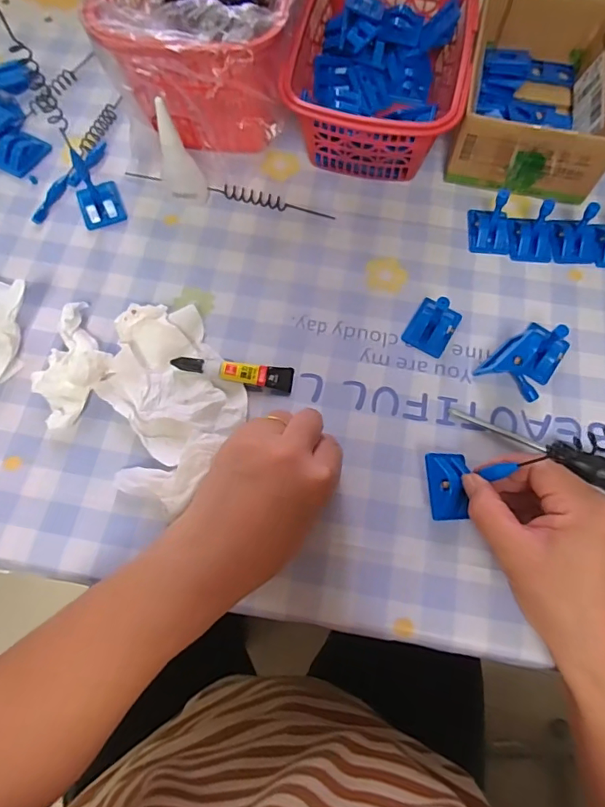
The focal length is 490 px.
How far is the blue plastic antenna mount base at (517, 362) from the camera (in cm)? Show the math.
Edge pixels: (567, 326), (522, 397)
Physical span: about 6.3 cm
Span in pixels = sqrt((567 - 522)^2 + (397 - 326)^2) = 84 px
Depth = focal length * physical span / span in pixels = 490 * 6.3 / 84 = 36.8 cm
